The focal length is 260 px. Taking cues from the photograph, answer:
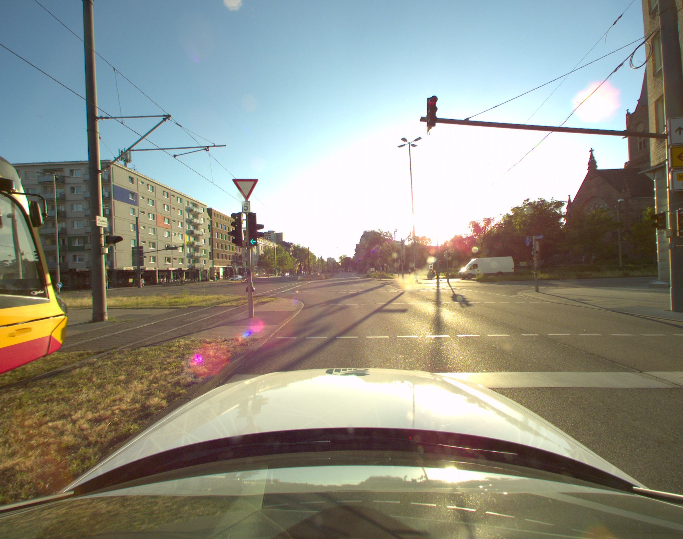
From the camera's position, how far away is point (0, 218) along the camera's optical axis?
3.81 m

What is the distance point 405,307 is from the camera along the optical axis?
10.5 m

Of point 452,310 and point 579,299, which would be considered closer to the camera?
point 452,310

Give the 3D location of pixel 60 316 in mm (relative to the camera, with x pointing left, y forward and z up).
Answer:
(4627, 4357, -764)

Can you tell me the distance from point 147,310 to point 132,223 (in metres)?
47.7

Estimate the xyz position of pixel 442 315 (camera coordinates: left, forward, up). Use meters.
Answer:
(-3.31, 8.54, -1.48)

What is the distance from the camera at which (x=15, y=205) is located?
375 centimetres

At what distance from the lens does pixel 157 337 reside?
650 cm

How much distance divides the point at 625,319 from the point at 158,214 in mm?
66727

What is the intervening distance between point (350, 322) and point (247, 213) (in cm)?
497

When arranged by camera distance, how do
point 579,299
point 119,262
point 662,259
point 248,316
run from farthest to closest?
point 662,259
point 119,262
point 579,299
point 248,316

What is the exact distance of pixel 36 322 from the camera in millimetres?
3956

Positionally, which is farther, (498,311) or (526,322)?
(498,311)

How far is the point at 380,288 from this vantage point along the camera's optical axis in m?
21.0

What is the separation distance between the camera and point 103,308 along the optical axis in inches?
356

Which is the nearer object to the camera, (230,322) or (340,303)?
(230,322)

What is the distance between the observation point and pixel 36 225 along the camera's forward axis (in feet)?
13.0

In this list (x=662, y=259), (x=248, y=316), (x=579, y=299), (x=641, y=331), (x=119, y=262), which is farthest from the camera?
(x=662, y=259)

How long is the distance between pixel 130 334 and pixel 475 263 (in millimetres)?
35883

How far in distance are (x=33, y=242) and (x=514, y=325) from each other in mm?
9808

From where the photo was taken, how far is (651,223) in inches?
337

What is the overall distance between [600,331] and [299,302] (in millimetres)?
10416

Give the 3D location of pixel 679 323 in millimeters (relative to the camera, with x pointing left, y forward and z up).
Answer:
(-9004, 6907, -1420)
